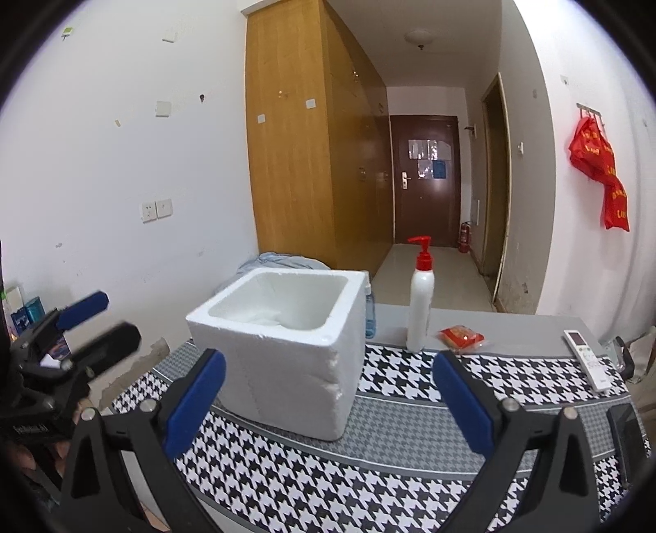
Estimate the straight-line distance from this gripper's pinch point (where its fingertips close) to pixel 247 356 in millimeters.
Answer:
142

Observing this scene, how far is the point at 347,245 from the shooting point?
68.39 inches

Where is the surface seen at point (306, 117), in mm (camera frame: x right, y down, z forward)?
(-133, -962, 1265)

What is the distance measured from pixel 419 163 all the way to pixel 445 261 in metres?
1.523

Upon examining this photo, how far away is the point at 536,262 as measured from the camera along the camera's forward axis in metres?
1.095

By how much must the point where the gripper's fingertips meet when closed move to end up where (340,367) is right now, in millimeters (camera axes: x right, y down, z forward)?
(11, 47, 100)

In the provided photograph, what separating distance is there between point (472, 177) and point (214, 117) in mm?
3300

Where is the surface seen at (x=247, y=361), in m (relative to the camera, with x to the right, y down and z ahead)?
(-0.084, 0.085, 0.240)

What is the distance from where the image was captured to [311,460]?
9.44 inches

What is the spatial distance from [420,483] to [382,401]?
140 millimetres

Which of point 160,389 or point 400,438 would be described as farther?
point 160,389

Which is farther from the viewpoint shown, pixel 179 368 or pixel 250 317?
pixel 179 368

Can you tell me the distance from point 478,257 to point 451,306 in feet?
3.909

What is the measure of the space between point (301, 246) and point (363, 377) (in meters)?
1.318

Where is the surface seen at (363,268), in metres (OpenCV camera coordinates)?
(0.308, -0.092, 2.205)

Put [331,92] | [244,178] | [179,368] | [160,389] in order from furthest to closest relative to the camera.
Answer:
[244,178] > [331,92] > [179,368] > [160,389]

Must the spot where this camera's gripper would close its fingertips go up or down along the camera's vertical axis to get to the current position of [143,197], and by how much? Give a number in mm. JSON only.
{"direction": "up", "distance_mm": 411}

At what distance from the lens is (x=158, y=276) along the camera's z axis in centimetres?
101.6

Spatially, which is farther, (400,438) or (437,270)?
(437,270)

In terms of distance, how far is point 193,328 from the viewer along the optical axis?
0.249m

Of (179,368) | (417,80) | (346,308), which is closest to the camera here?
(346,308)

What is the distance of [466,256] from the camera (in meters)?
3.137

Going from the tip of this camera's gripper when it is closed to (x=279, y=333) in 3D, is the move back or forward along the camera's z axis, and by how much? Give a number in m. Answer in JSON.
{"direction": "forward", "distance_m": 0.091}

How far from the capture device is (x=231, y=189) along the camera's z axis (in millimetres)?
1419

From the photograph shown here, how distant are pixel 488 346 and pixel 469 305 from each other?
183.6cm

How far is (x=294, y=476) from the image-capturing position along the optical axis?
0.219 metres

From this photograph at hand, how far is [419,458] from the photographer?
0.224 m
